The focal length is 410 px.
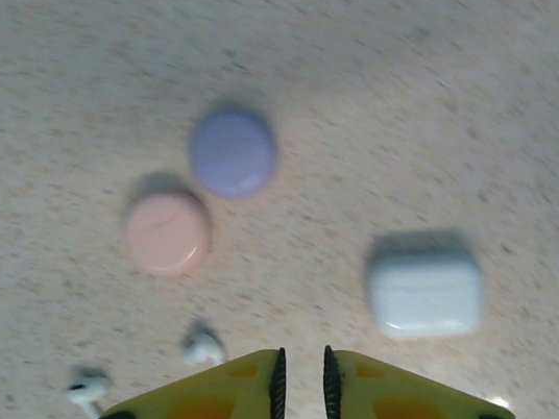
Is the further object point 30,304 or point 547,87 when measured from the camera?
point 30,304

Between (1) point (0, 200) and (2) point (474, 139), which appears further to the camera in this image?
(1) point (0, 200)

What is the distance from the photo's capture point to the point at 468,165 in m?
0.219

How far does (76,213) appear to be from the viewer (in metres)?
0.254

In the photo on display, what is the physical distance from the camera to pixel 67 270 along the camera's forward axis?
256 millimetres

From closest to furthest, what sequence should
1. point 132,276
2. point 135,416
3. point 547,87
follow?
point 135,416 < point 547,87 < point 132,276

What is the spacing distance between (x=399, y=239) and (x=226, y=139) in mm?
110

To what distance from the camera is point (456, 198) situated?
8.68 inches

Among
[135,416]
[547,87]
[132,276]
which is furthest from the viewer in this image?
[132,276]

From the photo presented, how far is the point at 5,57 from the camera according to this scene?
26.0cm

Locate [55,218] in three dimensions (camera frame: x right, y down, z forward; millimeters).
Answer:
(-138, 6, 256)

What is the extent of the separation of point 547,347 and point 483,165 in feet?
0.353

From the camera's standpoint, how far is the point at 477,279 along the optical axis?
7.93 inches

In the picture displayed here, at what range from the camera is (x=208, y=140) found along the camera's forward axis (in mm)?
221

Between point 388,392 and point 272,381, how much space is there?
0.066 feet

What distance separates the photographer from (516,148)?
0.706ft

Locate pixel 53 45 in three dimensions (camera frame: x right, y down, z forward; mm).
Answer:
(-137, -100, 255)

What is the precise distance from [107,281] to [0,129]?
0.383ft

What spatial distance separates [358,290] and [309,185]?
6.6 cm

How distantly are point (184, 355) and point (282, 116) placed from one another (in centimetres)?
14.9

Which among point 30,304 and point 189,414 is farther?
point 30,304

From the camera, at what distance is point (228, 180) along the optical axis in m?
0.220

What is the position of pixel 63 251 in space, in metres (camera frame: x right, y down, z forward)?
(-0.134, 0.026, 0.256)
